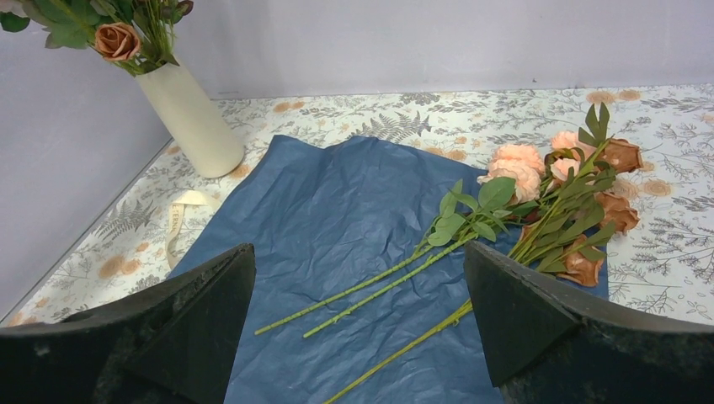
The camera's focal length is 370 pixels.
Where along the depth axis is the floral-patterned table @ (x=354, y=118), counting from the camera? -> 71.3 cm
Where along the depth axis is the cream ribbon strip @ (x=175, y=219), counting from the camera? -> 64.0 cm
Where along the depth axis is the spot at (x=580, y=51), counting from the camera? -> 58.8 cm
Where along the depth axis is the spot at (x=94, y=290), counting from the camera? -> 57.6 cm
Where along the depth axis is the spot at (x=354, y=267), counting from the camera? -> 47.3 cm
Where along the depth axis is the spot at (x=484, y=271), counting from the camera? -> 12.4 cm
